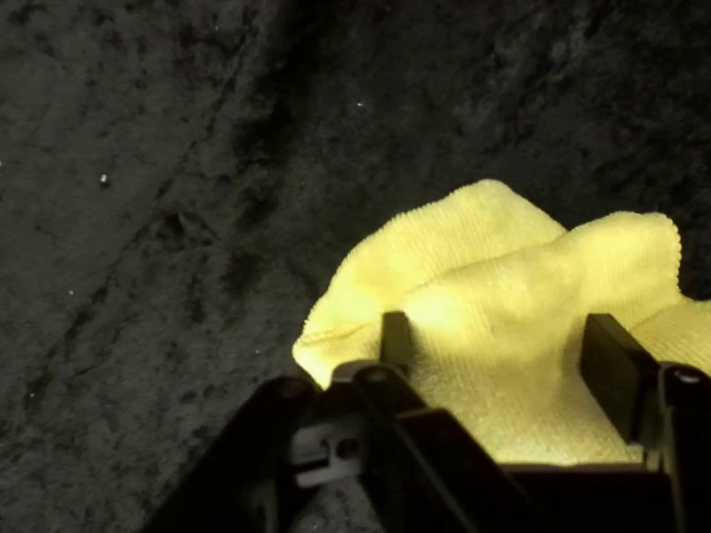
Input: Say which is nearer to the lens: the crumpled yellow cloth located at x=506, y=286 or pixel x=246, y=332. Don't guess: give "absent" if it isn't shown.
Output: The crumpled yellow cloth located at x=506, y=286.
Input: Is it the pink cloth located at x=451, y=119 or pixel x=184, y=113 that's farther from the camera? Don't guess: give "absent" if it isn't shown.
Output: absent
Input: Give the pixel coordinates of the towel. Don't guess: give "absent" if it isn't shown.
Output: x=501, y=318
Input: Measure how far pixel x=28, y=284 and pixel x=212, y=357 are from each other. Measure in cm.
Output: 7.7 cm.
